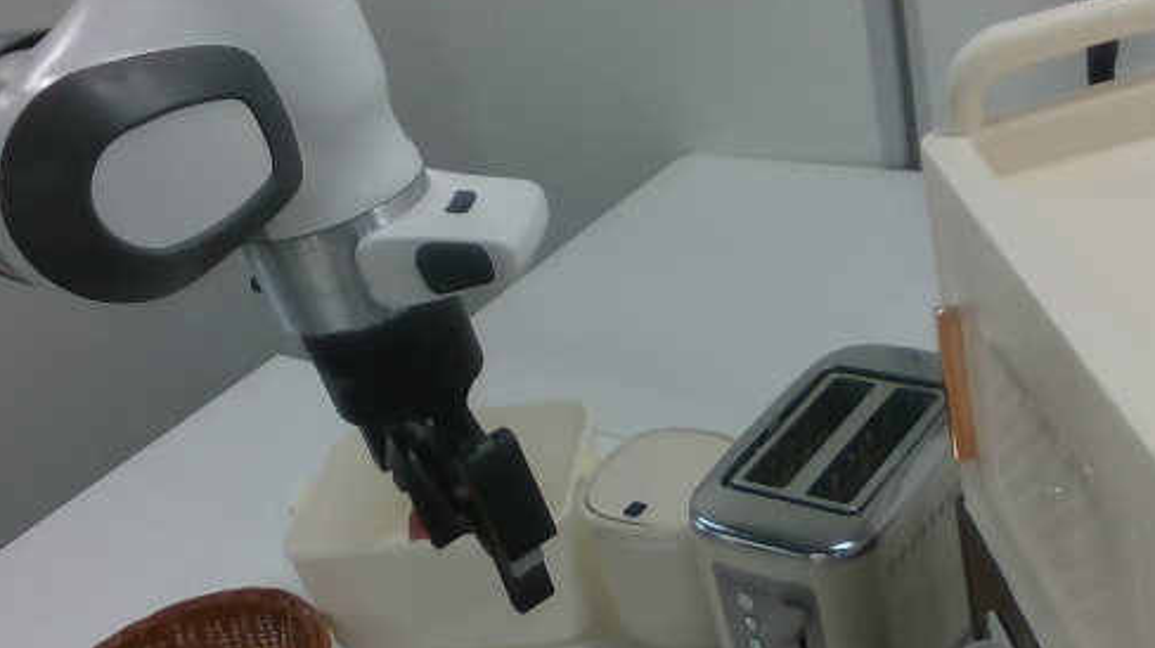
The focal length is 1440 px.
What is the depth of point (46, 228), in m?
0.52
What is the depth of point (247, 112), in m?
0.54
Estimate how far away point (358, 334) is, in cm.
65.2
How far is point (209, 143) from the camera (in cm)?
53.4
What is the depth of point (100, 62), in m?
0.53
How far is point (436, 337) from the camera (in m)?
0.64
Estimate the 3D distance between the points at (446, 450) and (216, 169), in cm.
17.7
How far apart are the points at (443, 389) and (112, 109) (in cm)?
19.5
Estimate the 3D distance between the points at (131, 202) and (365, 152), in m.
0.11
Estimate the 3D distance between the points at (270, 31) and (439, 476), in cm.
21.9
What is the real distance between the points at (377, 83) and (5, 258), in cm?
16.2
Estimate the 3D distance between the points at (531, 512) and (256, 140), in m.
0.21
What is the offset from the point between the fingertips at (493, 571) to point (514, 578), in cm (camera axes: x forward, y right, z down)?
-5.4, 1.6, -0.2
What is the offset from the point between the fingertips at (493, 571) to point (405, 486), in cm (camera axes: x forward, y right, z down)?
0.5, -4.6, -4.4
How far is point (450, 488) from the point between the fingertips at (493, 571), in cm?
8.2
